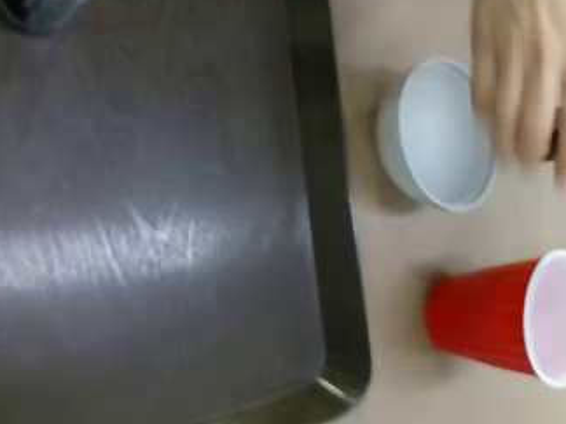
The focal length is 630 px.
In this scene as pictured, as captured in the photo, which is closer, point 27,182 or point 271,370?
point 27,182

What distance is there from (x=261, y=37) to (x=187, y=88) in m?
0.068

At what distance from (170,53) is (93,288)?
14.6 centimetres

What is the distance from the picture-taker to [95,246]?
339mm

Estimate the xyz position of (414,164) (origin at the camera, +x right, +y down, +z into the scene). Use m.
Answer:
(0.097, -0.035, 0.462)

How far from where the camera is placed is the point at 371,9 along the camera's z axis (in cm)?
47.4

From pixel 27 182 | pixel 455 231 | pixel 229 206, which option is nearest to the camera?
pixel 27 182

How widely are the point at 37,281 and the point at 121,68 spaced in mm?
129

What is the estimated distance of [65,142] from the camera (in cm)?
33.2

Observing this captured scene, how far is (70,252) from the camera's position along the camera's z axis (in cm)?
33.0

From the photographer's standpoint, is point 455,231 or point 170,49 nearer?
point 170,49

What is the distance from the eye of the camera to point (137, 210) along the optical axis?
0.355 metres

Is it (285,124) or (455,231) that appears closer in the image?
(285,124)

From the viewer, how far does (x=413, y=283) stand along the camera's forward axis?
49.0cm

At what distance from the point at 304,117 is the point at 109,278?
169 mm

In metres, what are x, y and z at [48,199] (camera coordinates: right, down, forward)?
(-0.126, -0.007, 0.324)

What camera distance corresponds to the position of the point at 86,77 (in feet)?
1.116

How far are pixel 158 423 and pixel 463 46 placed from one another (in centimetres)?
40.3

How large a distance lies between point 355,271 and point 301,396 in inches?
3.57

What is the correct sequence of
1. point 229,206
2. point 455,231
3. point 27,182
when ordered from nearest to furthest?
point 27,182, point 229,206, point 455,231

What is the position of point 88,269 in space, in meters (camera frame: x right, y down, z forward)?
(-0.107, 0.031, 0.336)

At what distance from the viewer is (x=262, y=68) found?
413mm

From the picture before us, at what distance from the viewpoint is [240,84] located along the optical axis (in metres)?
0.401
